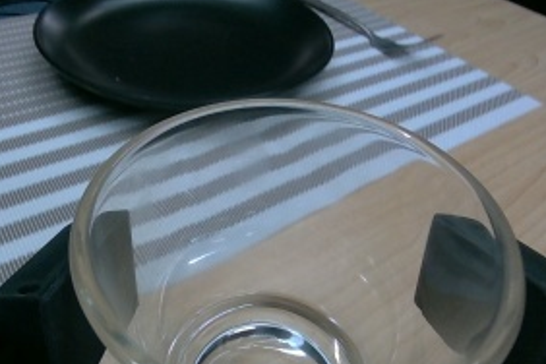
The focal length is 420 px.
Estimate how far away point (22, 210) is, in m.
0.21
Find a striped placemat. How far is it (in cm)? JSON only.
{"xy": [22, 134], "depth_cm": 25.0}
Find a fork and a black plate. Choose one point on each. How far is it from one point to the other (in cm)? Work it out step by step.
Fork: pixel (394, 49), depth ≈ 36.5 cm
Black plate: pixel (177, 51), depth ≈ 31.9 cm
Offset in the image plane ≈ 18.4 cm
Depth offset = 36.5 - 31.9 = 4.6 cm
Straight-line distance = sqrt(offset in the image plane^2 + depth offset^2) = sqrt(18.4^2 + 4.6^2) = 19.0 cm
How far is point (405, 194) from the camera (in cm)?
10.2
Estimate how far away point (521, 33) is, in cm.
41.7
